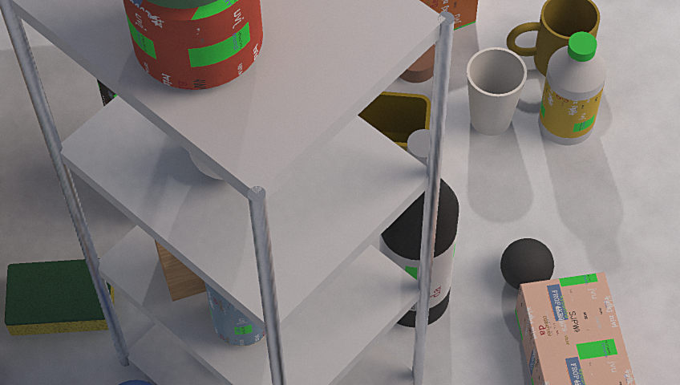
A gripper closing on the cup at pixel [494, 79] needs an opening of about 0.06 meters.
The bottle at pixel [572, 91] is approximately 0.06 meters in width.
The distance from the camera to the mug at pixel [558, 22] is 1.73 meters.
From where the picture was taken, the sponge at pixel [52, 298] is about 1.55 meters away.
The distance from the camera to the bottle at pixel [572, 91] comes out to 1.59 meters.
